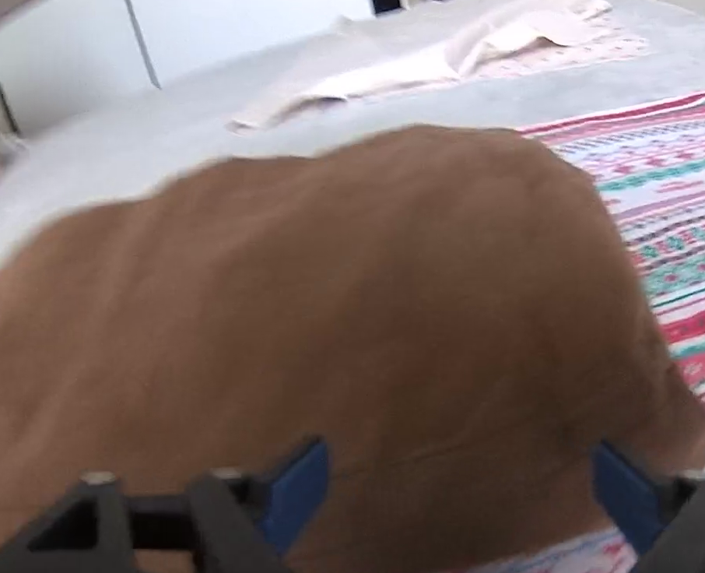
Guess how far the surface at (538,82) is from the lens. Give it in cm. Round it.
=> 67 centimetres
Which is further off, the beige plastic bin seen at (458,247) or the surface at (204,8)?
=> This image doesn't seem to have a beige plastic bin in it.
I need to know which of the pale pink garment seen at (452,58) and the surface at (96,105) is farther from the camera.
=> the surface at (96,105)
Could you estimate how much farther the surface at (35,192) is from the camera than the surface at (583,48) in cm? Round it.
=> 29 centimetres
